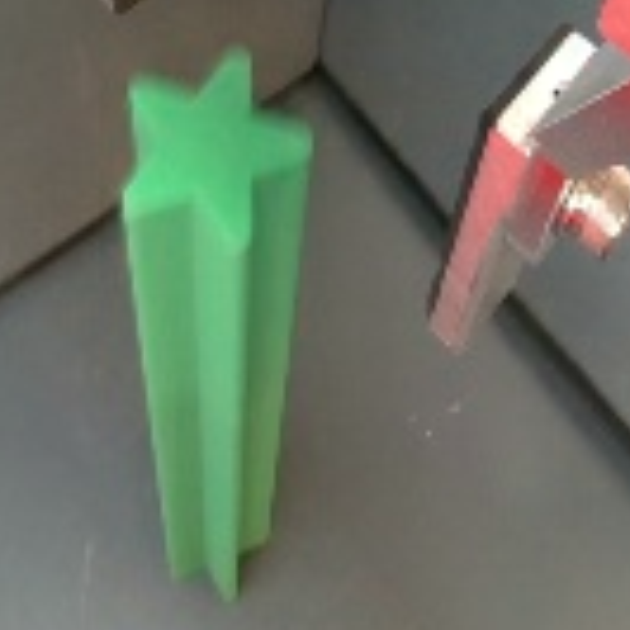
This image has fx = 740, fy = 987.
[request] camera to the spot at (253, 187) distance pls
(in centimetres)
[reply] 13.0 centimetres.
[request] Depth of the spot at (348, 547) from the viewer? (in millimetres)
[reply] 261 millimetres.
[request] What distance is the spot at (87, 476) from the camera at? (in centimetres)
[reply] 26.0 centimetres.
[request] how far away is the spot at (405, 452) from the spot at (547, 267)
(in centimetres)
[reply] 7.5 centimetres.
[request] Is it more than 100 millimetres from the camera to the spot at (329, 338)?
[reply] Yes.
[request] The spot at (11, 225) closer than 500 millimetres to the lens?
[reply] Yes.
